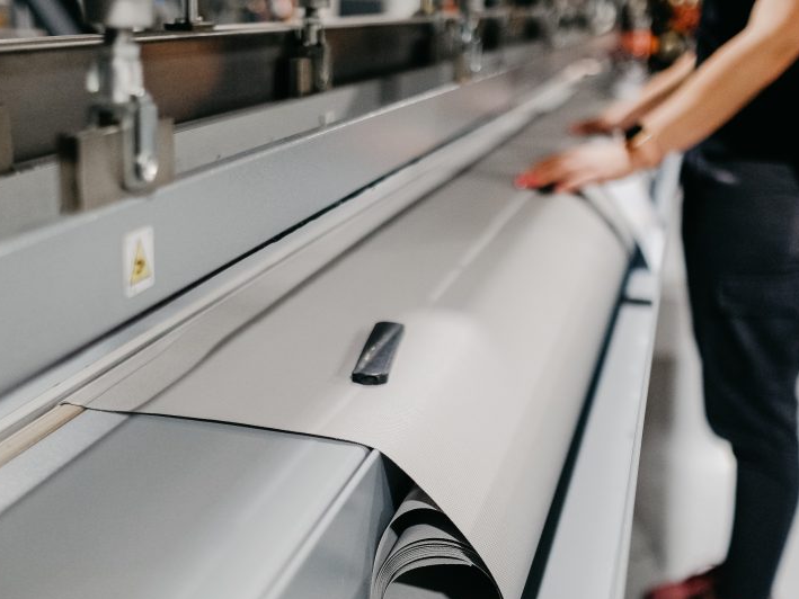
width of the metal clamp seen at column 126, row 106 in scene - 0.07 meters
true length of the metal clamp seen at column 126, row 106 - 0.17 meters
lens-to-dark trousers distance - 2.45 meters
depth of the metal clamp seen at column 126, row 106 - 1.41 meters
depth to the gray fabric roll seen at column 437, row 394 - 1.71 meters
